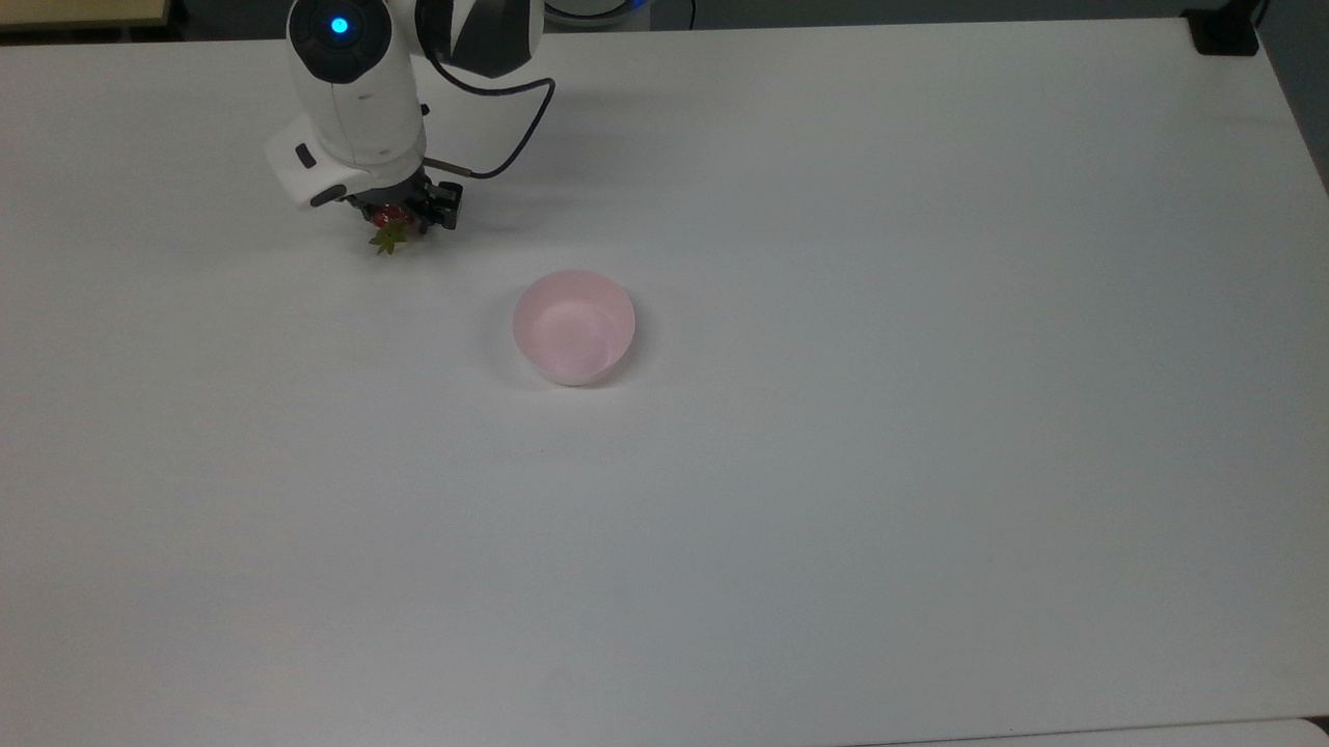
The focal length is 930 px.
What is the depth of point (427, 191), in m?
0.88
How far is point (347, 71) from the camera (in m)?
0.64
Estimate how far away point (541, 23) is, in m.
0.74
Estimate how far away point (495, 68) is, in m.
0.73
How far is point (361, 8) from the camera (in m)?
0.64
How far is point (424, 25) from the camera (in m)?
0.70
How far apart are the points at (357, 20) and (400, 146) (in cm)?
12.6
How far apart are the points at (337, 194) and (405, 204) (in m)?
0.11
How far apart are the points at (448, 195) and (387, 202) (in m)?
0.06
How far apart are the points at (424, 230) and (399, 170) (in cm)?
19.2
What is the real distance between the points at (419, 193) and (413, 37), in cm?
18.7
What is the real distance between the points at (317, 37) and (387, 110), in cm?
7.0
